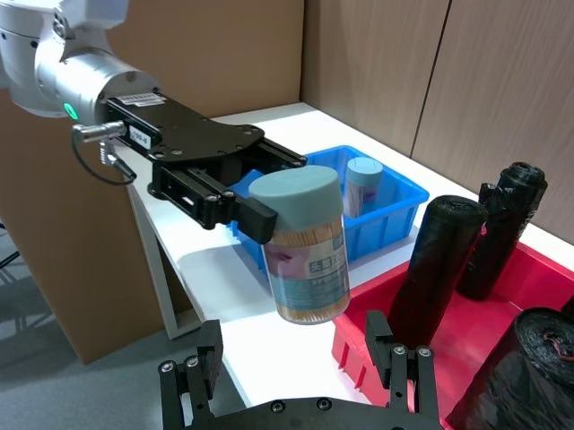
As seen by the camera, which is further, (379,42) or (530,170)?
(379,42)

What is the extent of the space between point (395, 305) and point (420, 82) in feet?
1.551

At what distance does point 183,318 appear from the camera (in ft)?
3.550

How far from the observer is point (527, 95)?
19.82 inches

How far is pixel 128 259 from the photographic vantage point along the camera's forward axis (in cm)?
89.5

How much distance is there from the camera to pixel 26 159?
657 millimetres

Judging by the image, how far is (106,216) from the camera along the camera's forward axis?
80.1 cm

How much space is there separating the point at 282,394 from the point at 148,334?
893mm

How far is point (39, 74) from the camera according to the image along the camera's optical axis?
0.253 meters

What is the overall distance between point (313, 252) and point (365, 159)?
361mm

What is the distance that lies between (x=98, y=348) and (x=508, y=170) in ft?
3.563

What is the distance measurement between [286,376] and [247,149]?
223 mm

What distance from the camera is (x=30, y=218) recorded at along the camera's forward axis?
718mm

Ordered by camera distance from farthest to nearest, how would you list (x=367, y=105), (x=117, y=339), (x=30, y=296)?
(x=30, y=296) → (x=117, y=339) → (x=367, y=105)

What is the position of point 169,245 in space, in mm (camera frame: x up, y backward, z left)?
(-40, -472, 155)

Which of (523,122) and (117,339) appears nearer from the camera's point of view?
(523,122)

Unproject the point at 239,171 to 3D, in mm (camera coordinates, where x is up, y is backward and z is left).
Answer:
(28, -224, 29)

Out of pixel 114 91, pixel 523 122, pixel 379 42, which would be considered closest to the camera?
pixel 114 91

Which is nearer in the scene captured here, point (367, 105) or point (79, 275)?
point (367, 105)

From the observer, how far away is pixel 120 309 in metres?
0.971

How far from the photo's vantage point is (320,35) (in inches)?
32.58

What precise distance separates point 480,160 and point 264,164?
0.498 metres

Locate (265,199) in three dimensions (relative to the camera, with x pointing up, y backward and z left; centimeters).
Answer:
(0.8, -17.6, 0.9)
